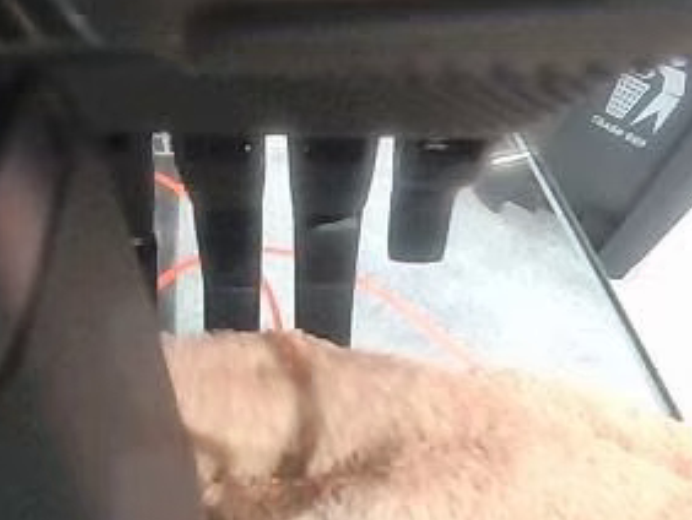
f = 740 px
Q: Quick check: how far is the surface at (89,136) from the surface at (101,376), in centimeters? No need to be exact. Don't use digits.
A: Two centimetres.
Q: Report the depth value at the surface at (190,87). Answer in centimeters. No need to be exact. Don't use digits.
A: Six centimetres.
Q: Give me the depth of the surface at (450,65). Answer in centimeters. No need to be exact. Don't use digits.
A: Six centimetres.
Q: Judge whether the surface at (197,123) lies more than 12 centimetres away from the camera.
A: Nope.
